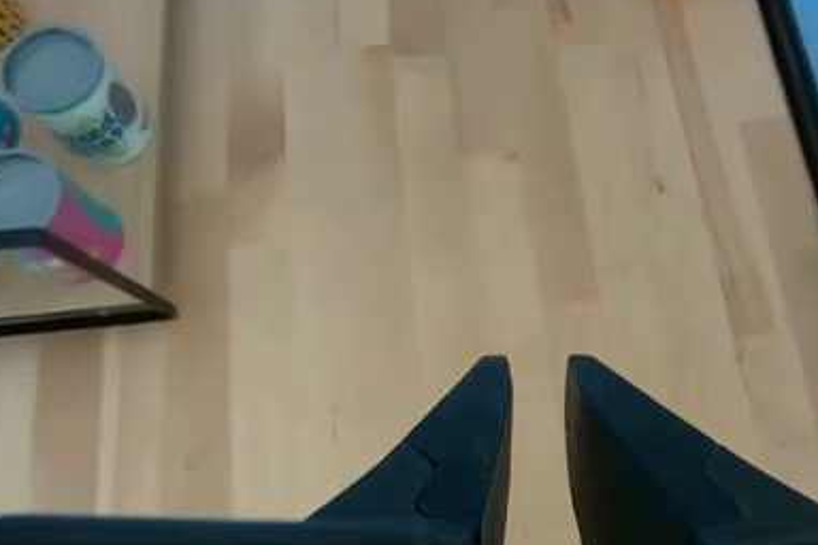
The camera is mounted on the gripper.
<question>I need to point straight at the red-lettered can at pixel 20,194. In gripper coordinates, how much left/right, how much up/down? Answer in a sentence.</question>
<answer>Move the gripper 28.2 centimetres to the left and 4.5 centimetres down.</answer>
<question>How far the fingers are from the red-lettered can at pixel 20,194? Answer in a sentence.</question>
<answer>It measures 41.7 centimetres.</answer>
